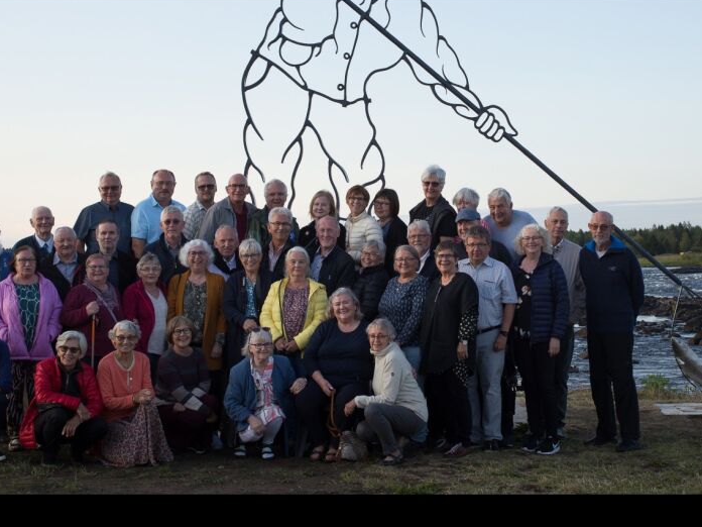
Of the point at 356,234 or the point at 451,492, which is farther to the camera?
the point at 356,234

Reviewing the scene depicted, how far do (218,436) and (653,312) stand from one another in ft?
64.1

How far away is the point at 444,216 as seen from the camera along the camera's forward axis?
19.9 feet

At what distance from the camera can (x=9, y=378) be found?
5.42m

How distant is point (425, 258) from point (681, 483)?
202 centimetres

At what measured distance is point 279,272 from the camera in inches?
230

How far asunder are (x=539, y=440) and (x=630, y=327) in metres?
0.93

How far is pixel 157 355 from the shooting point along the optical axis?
5659 millimetres

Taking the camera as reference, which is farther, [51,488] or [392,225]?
[392,225]

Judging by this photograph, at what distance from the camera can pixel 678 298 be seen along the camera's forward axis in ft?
22.0

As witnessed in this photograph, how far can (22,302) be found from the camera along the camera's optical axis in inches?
216

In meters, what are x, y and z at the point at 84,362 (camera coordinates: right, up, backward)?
(-1.64, -0.61, -5.42)

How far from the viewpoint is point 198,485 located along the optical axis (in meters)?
4.95

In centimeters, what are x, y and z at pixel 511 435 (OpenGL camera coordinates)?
(107, -114, -593)

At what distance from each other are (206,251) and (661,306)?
67.2 feet

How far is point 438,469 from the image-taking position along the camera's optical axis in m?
5.25

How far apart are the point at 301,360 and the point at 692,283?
83.5 feet

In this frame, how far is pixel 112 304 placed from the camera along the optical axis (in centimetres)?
558

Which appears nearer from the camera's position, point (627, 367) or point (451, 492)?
point (451, 492)

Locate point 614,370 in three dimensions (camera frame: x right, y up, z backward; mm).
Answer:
(1689, -681, -5734)

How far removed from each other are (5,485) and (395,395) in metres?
2.28
